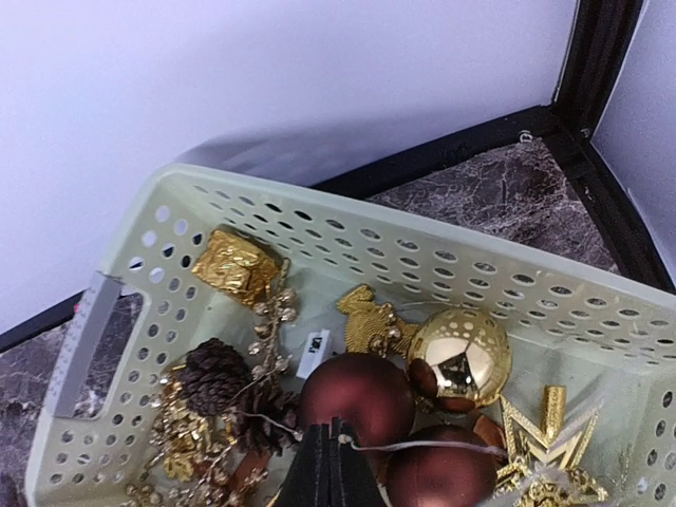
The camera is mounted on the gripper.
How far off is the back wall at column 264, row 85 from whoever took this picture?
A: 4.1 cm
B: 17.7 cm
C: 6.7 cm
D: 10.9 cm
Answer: B
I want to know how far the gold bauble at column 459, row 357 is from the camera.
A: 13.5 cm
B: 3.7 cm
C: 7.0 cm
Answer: A
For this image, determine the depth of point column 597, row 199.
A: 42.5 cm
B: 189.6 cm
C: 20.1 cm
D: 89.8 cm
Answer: C
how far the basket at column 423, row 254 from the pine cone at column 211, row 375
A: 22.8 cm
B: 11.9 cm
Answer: B
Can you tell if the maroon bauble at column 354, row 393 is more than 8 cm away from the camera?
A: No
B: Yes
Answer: B
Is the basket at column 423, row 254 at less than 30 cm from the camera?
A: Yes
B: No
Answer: A
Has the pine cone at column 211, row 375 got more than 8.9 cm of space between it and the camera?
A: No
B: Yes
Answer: B
